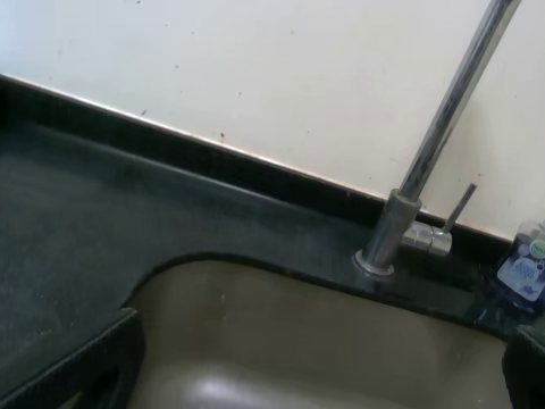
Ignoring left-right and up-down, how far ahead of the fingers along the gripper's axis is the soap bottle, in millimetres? 293 mm from the fingertips.
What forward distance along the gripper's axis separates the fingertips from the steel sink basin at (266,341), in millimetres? It's 217 mm.
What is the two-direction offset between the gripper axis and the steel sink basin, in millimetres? Correction is 68 mm left and 243 mm down.
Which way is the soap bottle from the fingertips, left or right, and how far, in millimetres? Roughly 254 mm right for the soap bottle.
